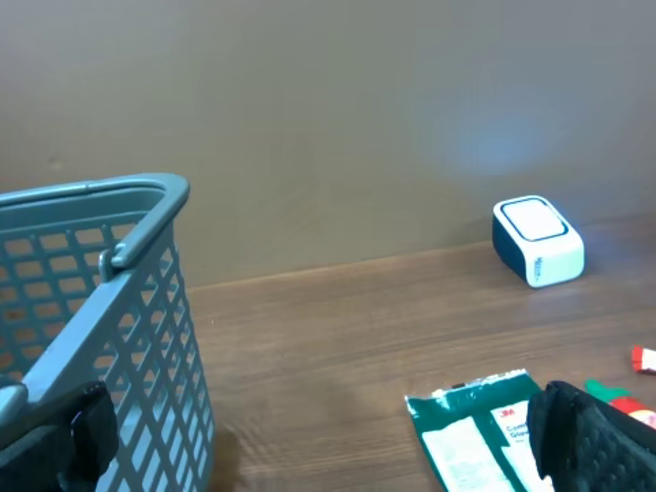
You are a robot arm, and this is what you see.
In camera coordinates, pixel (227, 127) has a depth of 648 mm.
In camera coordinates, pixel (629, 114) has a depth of 667 mm.
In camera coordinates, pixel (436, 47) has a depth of 609 mm.
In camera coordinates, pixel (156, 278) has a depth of 293 mm.
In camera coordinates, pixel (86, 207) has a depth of 392 mm.
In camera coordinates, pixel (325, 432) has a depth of 456 mm.
